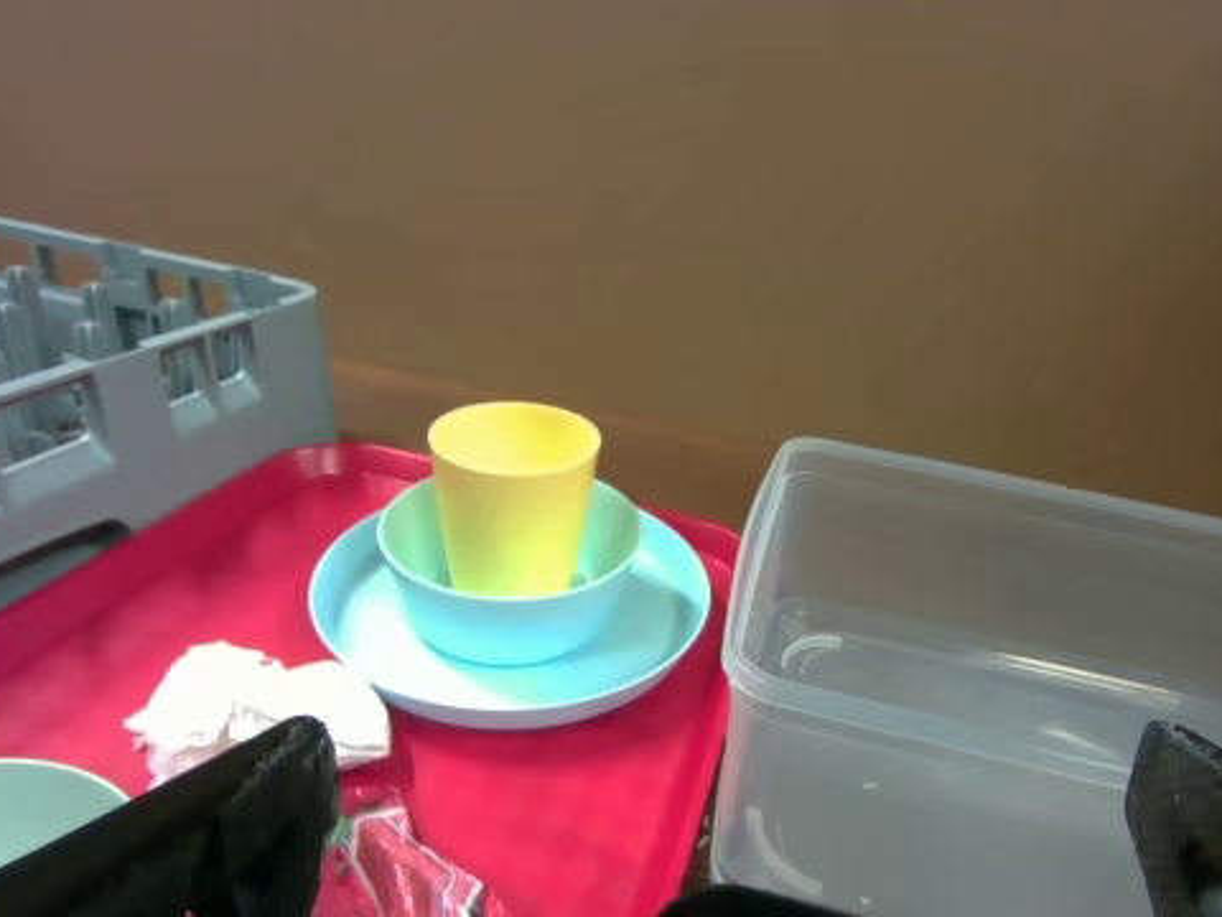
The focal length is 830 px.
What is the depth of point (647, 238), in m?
0.589
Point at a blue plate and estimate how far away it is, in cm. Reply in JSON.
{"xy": [556, 691], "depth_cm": 34.6}
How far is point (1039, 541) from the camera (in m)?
0.390
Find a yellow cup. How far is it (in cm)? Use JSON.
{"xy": [512, 447], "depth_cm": 38.3}
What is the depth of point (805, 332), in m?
0.597
